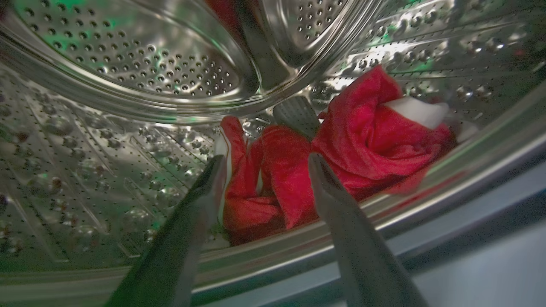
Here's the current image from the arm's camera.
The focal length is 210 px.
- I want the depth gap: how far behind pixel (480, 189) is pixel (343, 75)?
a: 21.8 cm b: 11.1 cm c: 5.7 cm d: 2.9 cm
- a
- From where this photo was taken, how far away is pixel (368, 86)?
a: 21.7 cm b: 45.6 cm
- a
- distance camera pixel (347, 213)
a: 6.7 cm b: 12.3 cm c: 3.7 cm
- a
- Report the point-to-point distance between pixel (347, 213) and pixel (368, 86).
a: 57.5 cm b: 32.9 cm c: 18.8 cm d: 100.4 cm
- c
